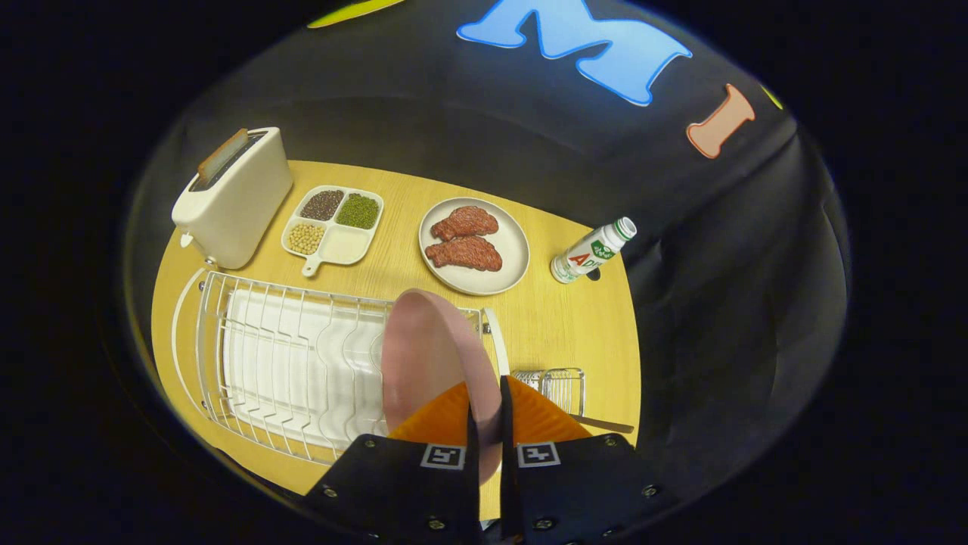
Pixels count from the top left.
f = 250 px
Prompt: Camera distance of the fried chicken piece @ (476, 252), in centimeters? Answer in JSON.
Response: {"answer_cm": 40.8}

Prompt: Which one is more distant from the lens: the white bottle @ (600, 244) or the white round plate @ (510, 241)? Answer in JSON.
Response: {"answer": "white round plate"}

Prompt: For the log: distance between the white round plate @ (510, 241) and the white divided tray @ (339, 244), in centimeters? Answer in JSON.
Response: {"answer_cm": 30.0}

